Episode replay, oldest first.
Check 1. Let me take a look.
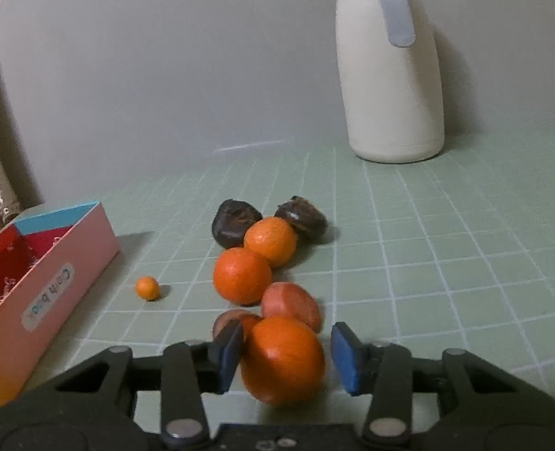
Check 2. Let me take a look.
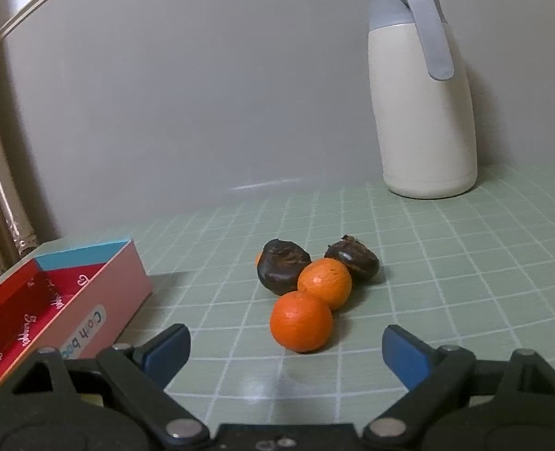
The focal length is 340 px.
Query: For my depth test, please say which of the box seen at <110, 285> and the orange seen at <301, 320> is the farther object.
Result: The box
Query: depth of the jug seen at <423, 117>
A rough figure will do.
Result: 344 mm
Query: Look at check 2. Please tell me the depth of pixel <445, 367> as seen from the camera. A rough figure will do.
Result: 75 mm
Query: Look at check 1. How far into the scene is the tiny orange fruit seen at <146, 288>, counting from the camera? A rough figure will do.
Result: 247 mm
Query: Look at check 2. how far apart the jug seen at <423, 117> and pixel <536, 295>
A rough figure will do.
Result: 230 mm
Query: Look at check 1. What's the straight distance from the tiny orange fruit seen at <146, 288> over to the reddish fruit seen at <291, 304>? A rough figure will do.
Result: 125 mm
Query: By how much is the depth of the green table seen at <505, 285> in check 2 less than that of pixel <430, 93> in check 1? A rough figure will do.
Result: 141 mm
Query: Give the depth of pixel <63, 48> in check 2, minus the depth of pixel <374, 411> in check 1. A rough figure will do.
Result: 470 mm
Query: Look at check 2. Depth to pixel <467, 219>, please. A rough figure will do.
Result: 318 mm
